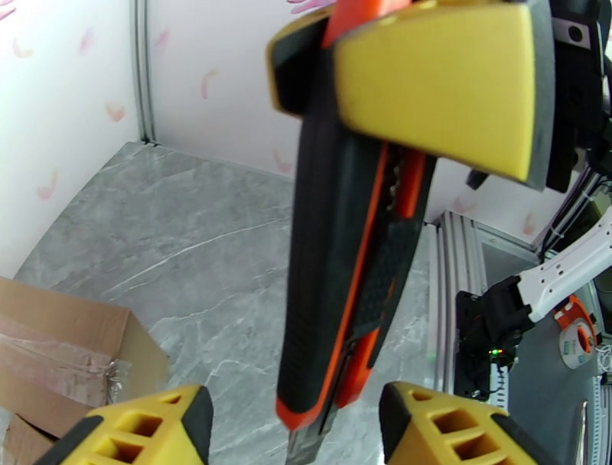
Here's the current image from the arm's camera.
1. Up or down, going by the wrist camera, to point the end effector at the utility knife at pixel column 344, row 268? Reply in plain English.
To point straight at the utility knife at pixel column 344, row 268, the robot's hand shifts in its camera picture up.
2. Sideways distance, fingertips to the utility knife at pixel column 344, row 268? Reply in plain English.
Compared with the fingertips, the utility knife at pixel column 344, row 268 sits off to the side by 0.7 cm right.
